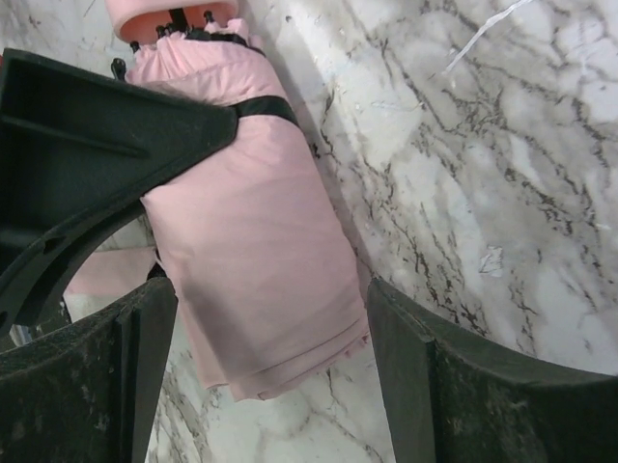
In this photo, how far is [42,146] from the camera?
142 millimetres

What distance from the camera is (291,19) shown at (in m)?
0.182

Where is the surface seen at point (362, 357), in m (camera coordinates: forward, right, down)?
(0.187, 0.023, 0.056)

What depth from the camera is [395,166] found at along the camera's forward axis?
17.0cm

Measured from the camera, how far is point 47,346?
0.083 metres

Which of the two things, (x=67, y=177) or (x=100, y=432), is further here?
(x=67, y=177)

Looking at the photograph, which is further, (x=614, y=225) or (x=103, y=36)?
(x=103, y=36)

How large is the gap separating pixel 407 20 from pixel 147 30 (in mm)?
102

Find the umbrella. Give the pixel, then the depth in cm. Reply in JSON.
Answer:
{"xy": [259, 251], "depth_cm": 15.4}

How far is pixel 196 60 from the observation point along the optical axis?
0.513 ft

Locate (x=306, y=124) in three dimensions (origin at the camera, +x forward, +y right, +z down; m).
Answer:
(0.185, -0.001, -0.047)

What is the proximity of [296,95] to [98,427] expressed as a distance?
0.148m

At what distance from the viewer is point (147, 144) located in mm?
149

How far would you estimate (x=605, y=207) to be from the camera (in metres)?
0.140

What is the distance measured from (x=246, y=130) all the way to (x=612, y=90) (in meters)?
0.120

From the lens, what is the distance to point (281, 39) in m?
0.186

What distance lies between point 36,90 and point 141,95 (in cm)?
3.6

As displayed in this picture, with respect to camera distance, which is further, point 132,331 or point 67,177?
point 67,177

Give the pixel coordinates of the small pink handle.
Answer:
[172,13]
